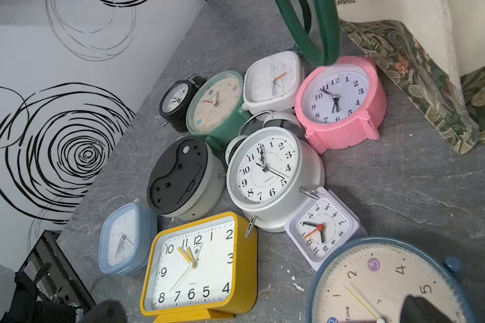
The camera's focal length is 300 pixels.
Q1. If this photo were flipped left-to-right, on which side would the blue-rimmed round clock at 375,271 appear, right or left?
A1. left

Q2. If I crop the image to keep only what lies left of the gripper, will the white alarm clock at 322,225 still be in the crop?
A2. no

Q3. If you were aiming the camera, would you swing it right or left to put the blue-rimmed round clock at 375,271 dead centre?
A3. right

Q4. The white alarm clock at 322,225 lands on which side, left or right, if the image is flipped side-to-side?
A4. left

